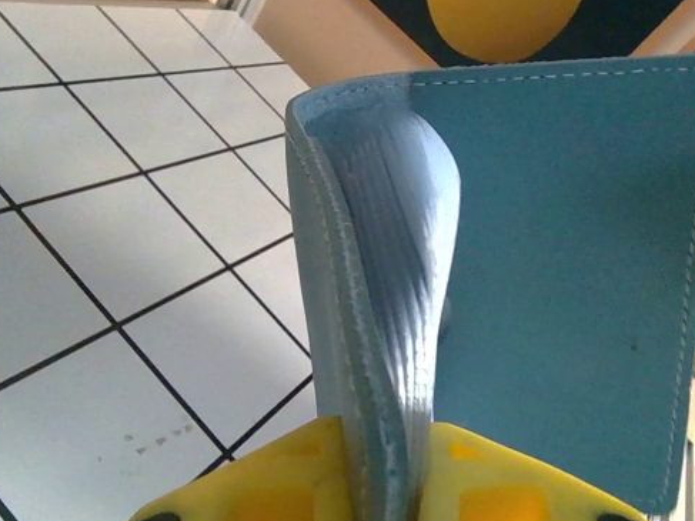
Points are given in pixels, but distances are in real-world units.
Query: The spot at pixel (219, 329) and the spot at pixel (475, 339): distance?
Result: Estimated: 27.2 cm.
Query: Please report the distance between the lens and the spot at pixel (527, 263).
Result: Somewhere near 12.8 cm.
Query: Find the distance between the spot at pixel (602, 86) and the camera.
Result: The depth is 11.4 cm.
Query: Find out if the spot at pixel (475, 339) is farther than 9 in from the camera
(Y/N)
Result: N.
